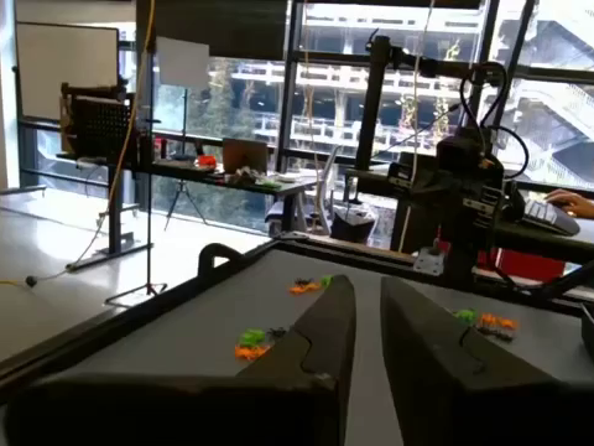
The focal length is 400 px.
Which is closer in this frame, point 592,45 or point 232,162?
point 232,162

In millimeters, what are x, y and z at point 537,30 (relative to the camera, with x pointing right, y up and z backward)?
(1744, 1395, -2802)

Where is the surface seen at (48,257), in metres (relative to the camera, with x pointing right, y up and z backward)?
(-1.651, -0.228, -2.742)

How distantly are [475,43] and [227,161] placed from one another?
6.880 feet

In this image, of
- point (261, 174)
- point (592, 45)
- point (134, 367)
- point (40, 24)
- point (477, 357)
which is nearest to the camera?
point (477, 357)

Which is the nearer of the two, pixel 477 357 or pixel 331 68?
pixel 477 357

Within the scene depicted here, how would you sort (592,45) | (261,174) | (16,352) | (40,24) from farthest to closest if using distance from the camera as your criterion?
1. (40,24)
2. (592,45)
3. (261,174)
4. (16,352)

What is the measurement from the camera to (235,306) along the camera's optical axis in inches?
21.99

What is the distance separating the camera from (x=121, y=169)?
2.246 m

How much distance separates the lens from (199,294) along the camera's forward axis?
1.923 ft

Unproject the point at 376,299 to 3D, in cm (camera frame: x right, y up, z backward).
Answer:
(12.8, -12.2, -63.4)

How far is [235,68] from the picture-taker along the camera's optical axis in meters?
3.420

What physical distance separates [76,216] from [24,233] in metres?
0.460

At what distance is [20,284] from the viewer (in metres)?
2.317

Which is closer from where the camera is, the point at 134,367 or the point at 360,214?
the point at 134,367

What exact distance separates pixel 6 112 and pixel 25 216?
3.214 ft

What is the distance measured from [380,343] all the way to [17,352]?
1806 millimetres

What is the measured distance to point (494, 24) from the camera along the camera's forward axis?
285.0cm

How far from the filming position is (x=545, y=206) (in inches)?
46.44

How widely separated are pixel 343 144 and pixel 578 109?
5.773 feet

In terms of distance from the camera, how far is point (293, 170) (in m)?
3.507

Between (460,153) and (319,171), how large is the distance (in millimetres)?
2659

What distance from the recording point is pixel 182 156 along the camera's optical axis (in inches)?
98.47
